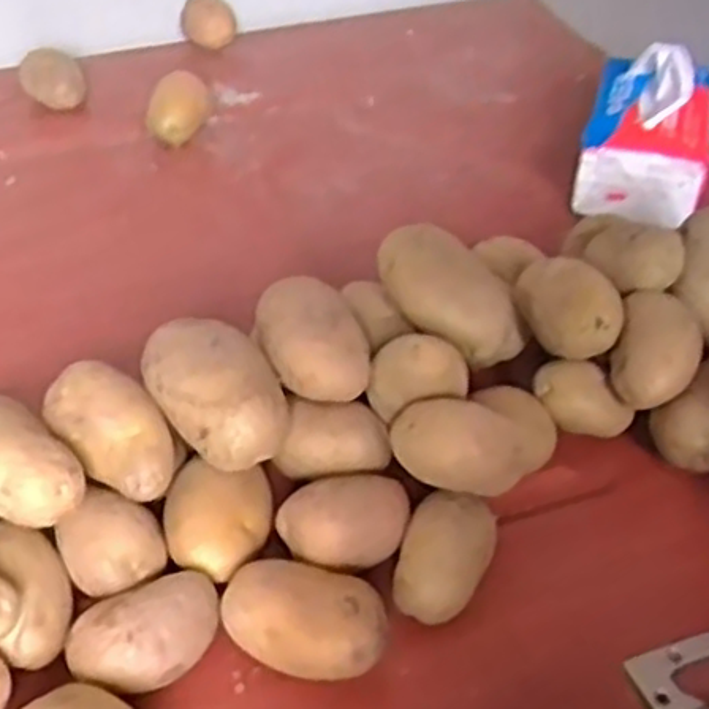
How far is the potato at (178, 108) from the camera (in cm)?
82.1
